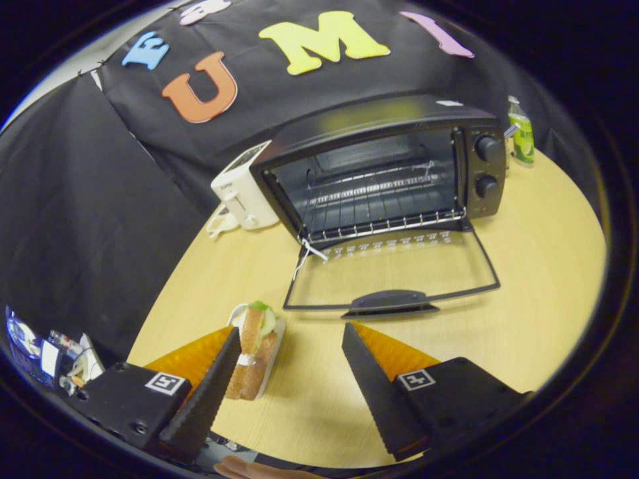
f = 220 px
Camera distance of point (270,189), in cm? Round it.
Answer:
around 27 centimeters
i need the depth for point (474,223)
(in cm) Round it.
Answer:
around 26 centimeters
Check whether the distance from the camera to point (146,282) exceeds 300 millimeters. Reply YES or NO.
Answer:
YES
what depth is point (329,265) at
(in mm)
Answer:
around 308 millimeters
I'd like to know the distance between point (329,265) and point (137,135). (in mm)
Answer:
around 1001 millimeters
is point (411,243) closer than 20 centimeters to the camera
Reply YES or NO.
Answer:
NO
